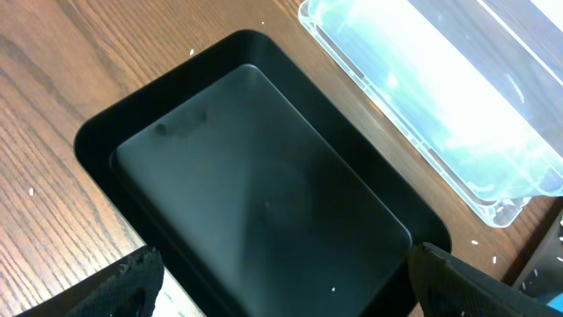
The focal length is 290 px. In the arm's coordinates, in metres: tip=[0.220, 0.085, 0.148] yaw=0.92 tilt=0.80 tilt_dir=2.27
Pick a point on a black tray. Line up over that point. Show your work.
Black tray: pixel (255, 194)
Spot straight below the gripper: (241, 255)
Offset right in the image: about 0.010 m
Offset up in the image: about 0.051 m
Image right, in the arm's axes = (cos(yaw), sin(yaw)) = (cos(0.92), sin(0.92)) = (0.606, 0.796)
Image up, in the arm's axes = (-sin(yaw), cos(yaw)) = (-0.796, 0.606)
Move = offset right * image right + offset up * image up = 0.010 * (0.606, 0.796) + 0.051 * (-0.796, 0.606) = (-0.035, 0.039) m
Goal = tip + move = (0.220, 0.085) + (-0.035, 0.039) = (0.185, 0.124) m
Distance to move = sqrt((-0.035)^2 + 0.039^2) = 0.052 m
Lined up before the move (within 0.02 m)? 0.052 >= 0.02, so no
